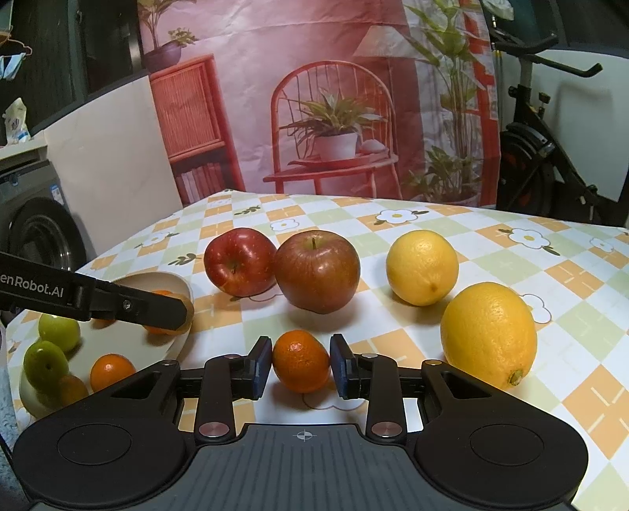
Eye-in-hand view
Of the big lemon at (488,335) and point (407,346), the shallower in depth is the big lemon at (488,335).
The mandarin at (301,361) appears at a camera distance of 0.14 m.
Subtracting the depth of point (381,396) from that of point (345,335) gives 0.13 m.
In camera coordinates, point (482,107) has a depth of 0.84 m.
